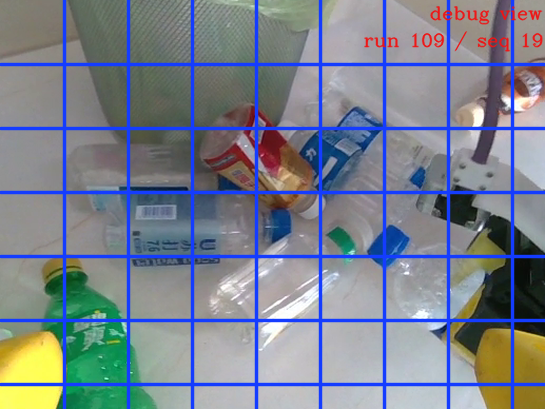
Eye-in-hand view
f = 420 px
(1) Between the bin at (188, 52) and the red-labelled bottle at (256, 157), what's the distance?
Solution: 99 millimetres
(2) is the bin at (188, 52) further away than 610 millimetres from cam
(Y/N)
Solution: N
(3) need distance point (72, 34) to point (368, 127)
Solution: 439 millimetres
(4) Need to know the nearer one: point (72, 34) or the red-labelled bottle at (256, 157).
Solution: the red-labelled bottle at (256, 157)
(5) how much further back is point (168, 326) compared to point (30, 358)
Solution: 263 millimetres
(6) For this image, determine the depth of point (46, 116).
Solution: 463 millimetres
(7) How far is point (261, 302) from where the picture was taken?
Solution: 314 millimetres
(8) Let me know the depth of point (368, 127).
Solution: 446 millimetres
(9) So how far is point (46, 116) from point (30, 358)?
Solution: 454 millimetres
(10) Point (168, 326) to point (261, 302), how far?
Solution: 90 millimetres
